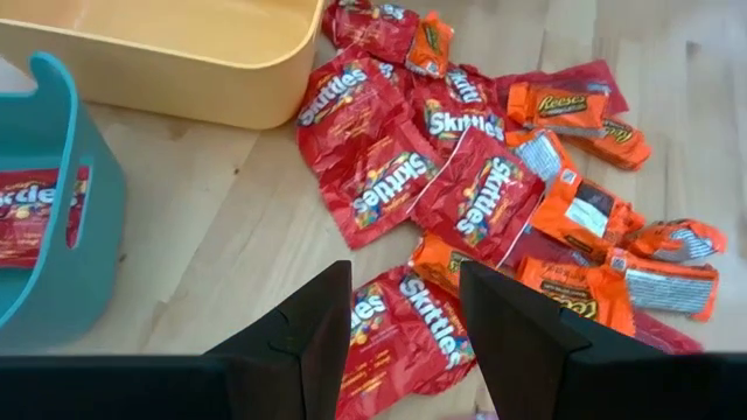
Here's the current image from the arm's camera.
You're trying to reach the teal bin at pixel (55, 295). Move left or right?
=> Left.
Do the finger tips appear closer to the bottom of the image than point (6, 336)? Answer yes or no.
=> No.
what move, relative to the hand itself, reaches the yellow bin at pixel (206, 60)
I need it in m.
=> Left 0.097m, then up 0.064m, then forward 0.107m.
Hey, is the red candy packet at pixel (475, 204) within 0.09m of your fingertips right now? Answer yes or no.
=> No.
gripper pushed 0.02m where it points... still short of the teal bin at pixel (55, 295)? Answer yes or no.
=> Yes.
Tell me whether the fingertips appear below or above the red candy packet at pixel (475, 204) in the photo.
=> Below.
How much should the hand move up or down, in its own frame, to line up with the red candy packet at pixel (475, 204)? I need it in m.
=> Down 0.022m.
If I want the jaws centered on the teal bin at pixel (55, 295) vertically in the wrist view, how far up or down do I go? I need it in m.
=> Down 0.030m.
